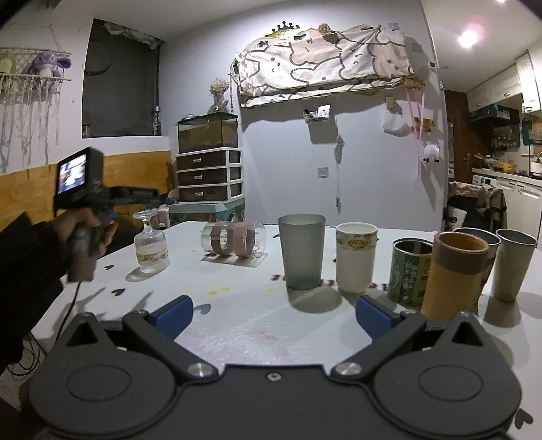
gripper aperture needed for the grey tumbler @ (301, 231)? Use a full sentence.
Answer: A gripper closing on the grey tumbler @ (301, 231) needs an opening of about 64 millimeters.
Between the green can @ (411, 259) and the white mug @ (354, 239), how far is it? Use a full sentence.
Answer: In the real scene, the white mug @ (354, 239) and the green can @ (411, 259) are separated by 85 millimeters, point to point.
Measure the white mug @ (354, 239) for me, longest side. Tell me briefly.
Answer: Lengthwise, the white mug @ (354, 239) comes in at around 110 millimeters.
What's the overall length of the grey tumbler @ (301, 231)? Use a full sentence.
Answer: The actual length of the grey tumbler @ (301, 231) is close to 123 millimeters.
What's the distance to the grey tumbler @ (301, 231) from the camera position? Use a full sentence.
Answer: The camera sees the grey tumbler @ (301, 231) at a depth of 370 millimeters.
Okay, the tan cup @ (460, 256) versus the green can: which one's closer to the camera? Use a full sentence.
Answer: Of the tan cup @ (460, 256) and the green can, nearest the camera position is the tan cup.
